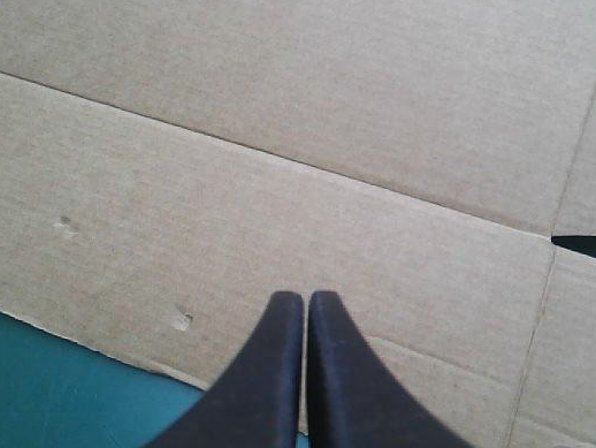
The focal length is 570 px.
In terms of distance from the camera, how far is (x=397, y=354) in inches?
9.21

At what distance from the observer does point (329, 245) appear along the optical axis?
0.253 meters

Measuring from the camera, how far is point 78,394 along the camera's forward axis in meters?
0.236

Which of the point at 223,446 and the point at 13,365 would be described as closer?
the point at 223,446

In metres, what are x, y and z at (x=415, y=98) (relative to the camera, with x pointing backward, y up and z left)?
(-0.280, 0.062, -0.059)

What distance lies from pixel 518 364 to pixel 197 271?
0.137 m

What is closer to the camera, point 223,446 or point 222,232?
point 223,446

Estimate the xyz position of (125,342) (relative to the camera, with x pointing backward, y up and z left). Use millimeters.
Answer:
(-243, -49, 72)

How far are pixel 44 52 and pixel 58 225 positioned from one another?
98mm

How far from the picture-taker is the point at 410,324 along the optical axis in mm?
238

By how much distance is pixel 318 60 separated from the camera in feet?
0.950

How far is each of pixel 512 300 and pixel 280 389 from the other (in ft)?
0.595

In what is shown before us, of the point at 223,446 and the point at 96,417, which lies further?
the point at 96,417

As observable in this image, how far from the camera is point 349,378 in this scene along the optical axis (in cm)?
8.6

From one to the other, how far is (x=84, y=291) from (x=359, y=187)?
131mm

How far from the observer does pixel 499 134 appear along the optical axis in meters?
0.269

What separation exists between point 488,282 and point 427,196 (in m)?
0.046

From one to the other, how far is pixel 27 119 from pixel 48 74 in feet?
0.087

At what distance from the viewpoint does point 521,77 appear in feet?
0.919

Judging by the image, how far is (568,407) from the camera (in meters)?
0.223

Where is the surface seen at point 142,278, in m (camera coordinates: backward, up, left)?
(-0.252, -0.024, 0.068)
